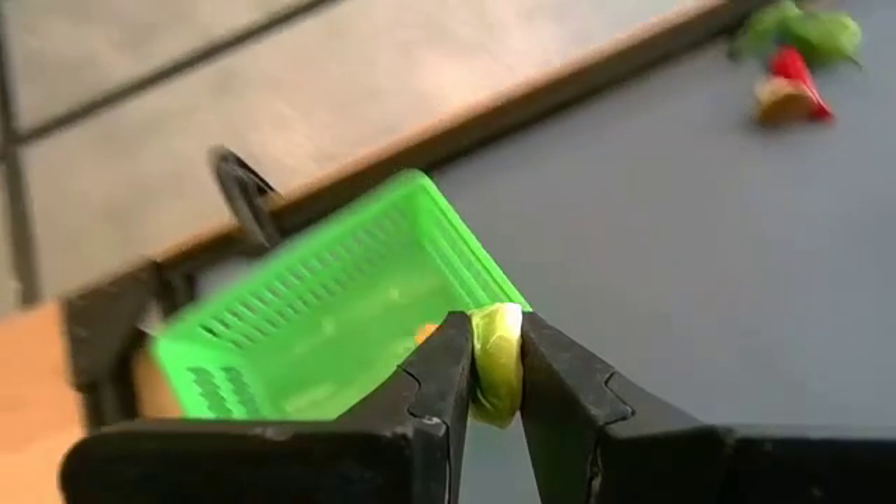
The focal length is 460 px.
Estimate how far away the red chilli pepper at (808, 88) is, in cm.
28.8
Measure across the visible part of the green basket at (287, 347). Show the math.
Physical size ≈ 15.1 cm
Edge pixels: (179, 402), (474, 235)
Apparent size = √((474 - 179)² + (402 - 235)²) = 339 px
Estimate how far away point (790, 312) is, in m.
0.264
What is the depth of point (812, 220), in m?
0.276
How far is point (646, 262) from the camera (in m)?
0.284
